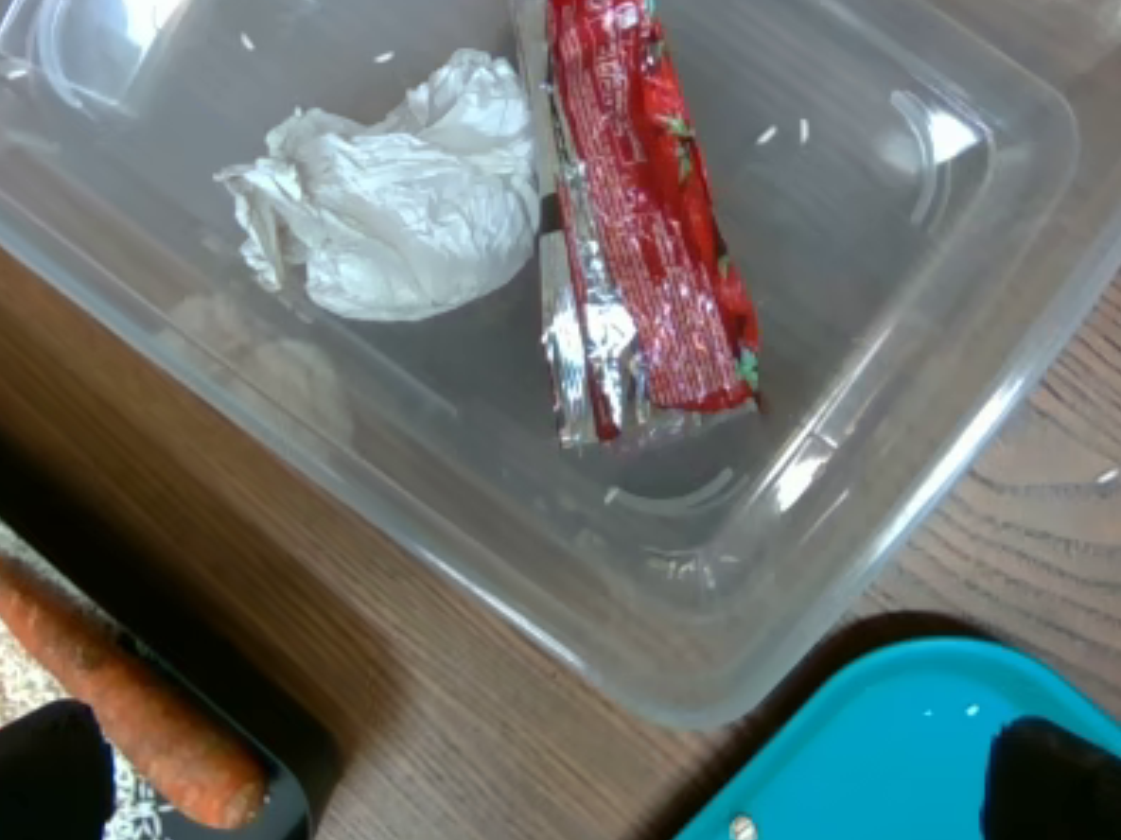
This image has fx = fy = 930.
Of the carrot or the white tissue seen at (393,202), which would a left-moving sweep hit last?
The carrot.

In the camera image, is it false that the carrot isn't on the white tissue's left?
Yes.

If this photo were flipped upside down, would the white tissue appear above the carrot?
No.

